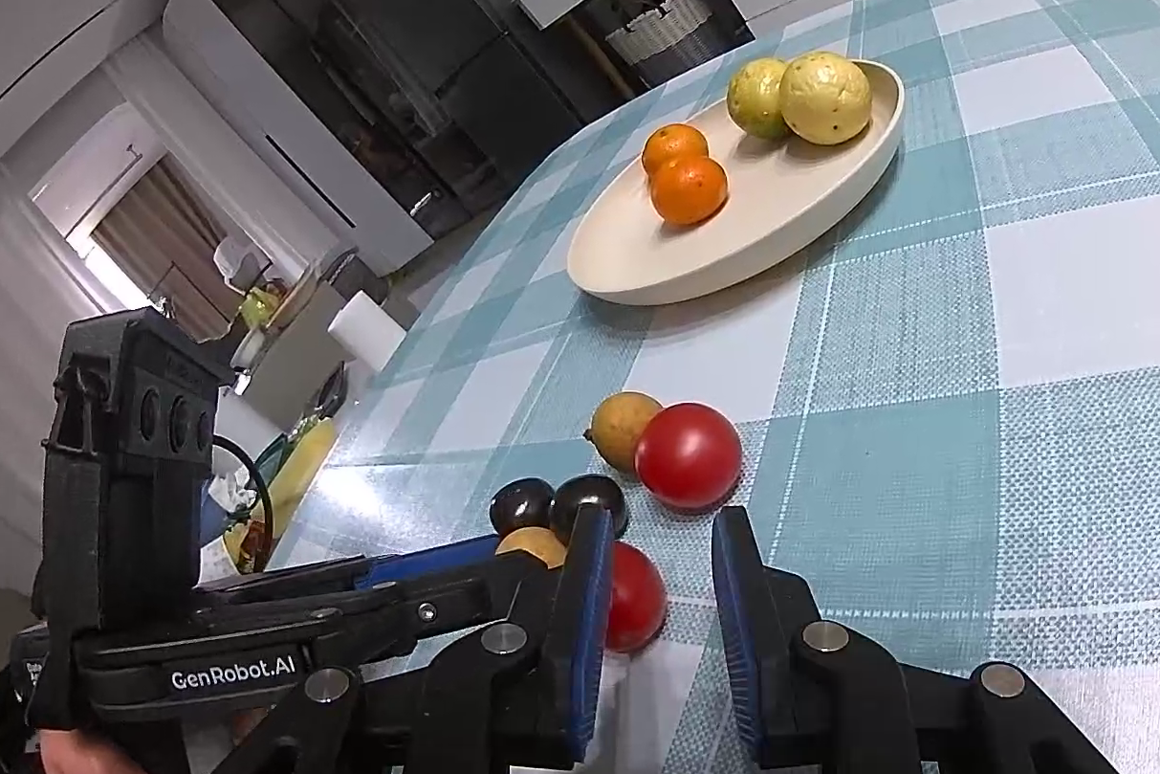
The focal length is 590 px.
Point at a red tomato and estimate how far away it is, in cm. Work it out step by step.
Position in the image: (688, 453)
Edge pixels: (653, 493), (727, 420)
Span in the image = √((727 − 653)² + (493 − 420)²) = 104 px
Physical span ≈ 2.9 cm
Depth = focal length × physical span / span in the image = 590 × 2.9 / 104 = 16.5 cm
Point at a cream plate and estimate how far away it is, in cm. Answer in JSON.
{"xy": [788, 189], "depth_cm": 26.0}
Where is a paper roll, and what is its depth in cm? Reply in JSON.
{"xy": [363, 328], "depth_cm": 69.9}
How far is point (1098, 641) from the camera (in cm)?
8.3
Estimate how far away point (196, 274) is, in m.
3.516
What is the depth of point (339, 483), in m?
0.383
